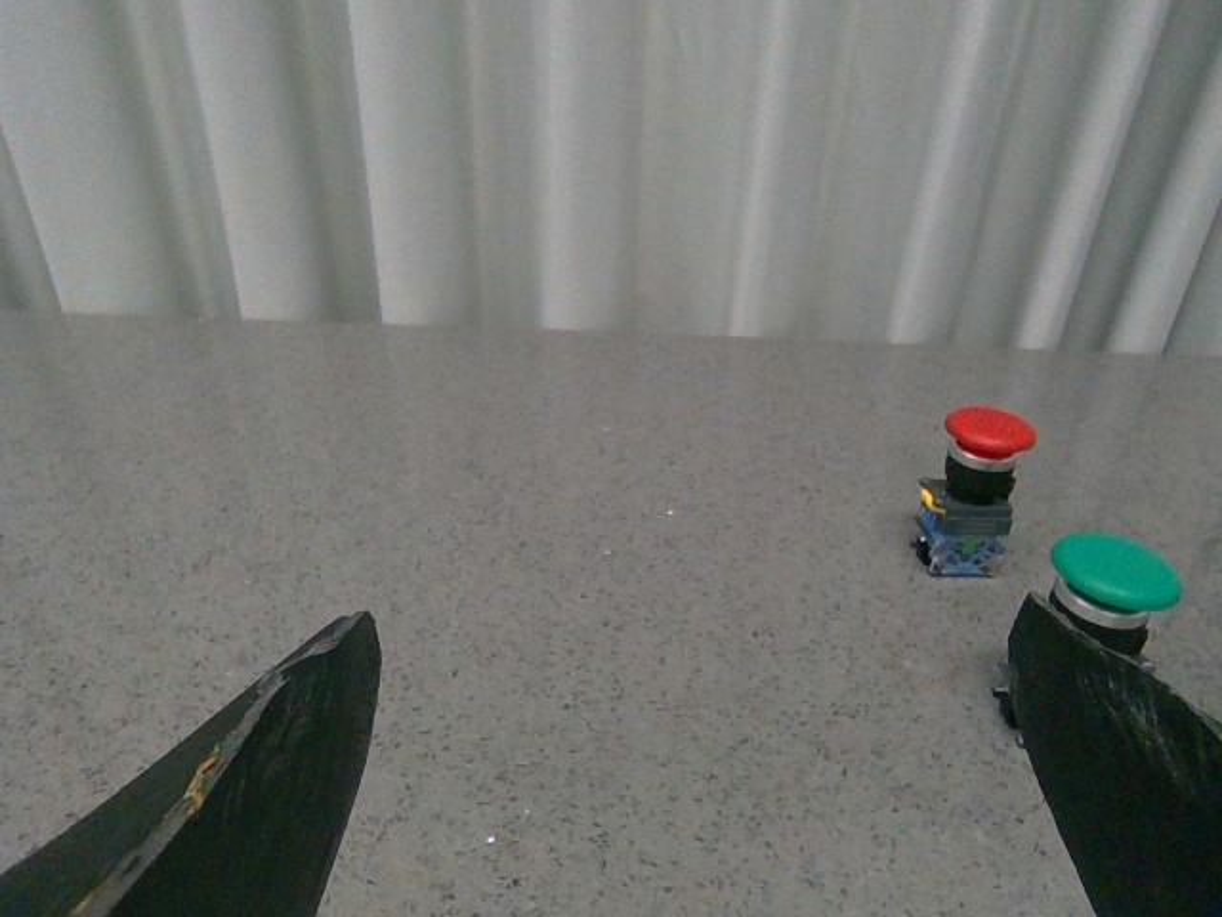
Camera distance of the red-capped button?
33.5 cm
Before I do anything, I need to know how wide the red-capped button is.
3.7 cm
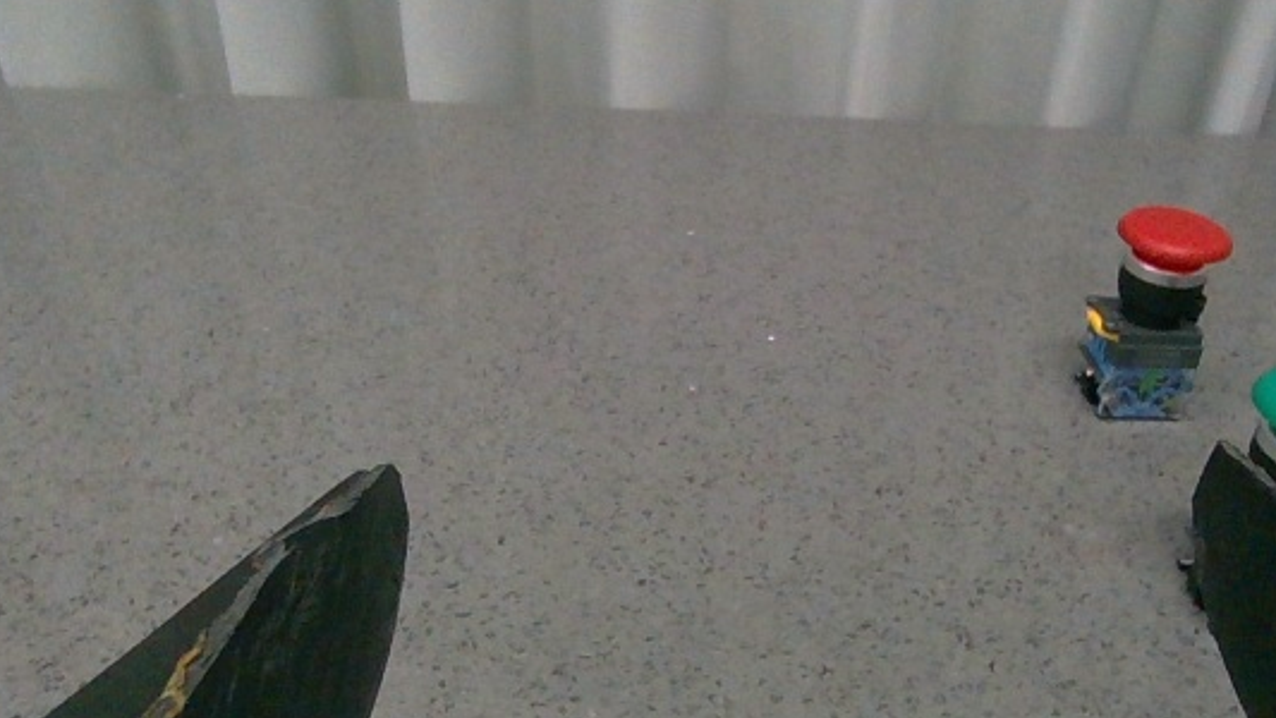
Camera distance of the red-capped button?
33.5 cm
